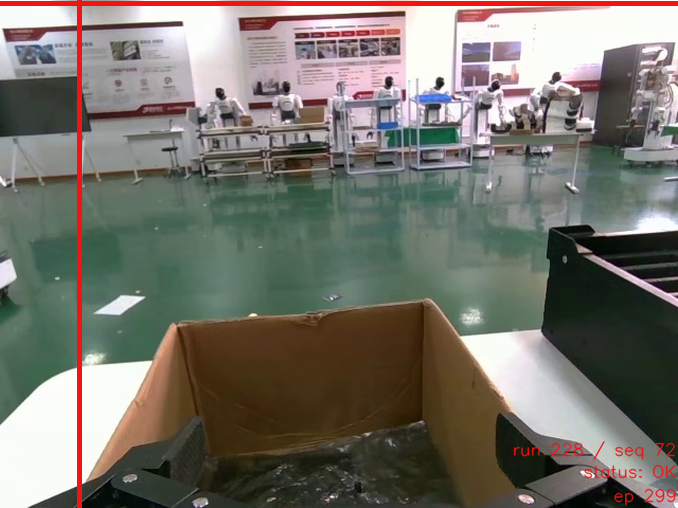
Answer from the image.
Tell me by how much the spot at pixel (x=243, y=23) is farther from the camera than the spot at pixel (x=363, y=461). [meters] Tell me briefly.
5.406 metres more distance.
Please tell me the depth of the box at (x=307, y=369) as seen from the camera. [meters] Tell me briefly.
Estimated at 0.398 metres.
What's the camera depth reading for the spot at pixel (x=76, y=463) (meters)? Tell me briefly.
I'd say 0.426 metres.
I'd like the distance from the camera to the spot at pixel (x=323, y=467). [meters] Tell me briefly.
Estimated at 0.381 metres.
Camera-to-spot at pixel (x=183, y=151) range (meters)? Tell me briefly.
I'd estimate 6.152 metres.
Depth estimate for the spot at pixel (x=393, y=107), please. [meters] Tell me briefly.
Somewhere near 5.727 metres.
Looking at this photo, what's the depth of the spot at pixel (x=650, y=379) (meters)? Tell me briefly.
Somewhere near 0.412 metres.
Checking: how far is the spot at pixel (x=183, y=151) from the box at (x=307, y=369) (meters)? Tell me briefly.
Roughly 6.377 metres in a straight line.
